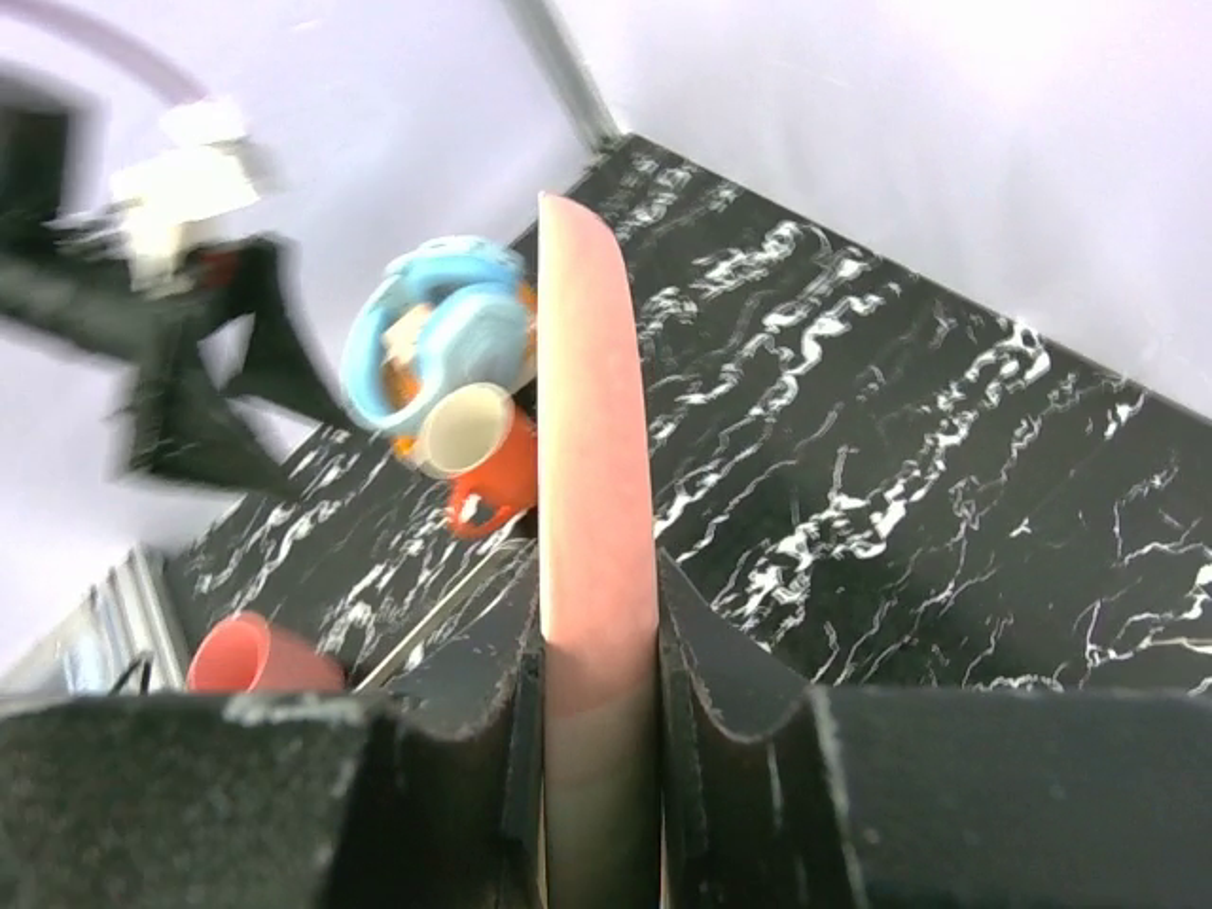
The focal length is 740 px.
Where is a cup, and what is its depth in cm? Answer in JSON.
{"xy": [478, 444], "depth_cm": 62.0}
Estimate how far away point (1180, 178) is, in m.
0.367
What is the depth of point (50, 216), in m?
0.353
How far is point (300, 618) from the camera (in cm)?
70.8
